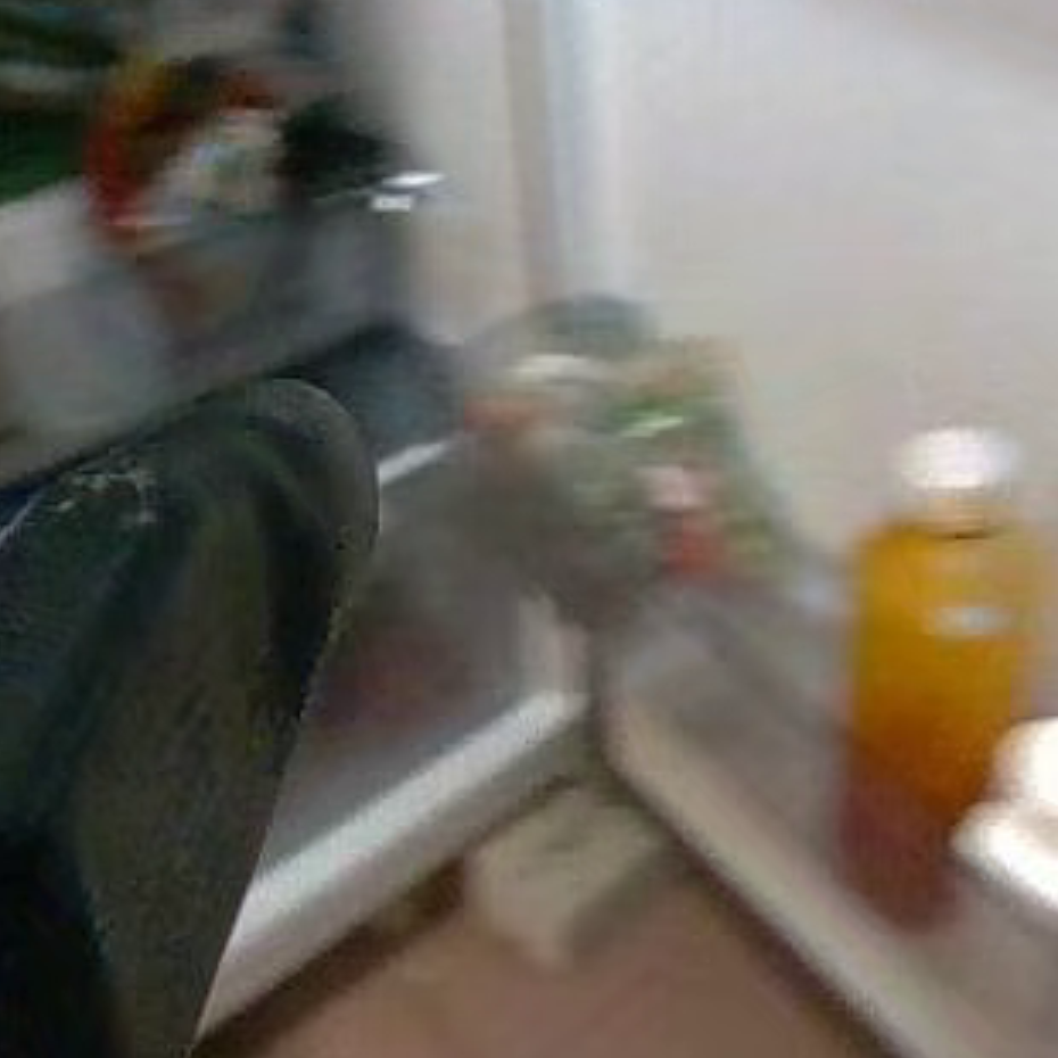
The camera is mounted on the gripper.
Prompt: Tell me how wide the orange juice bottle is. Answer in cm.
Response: 5.7

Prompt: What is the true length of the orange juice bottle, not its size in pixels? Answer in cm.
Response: 14.5

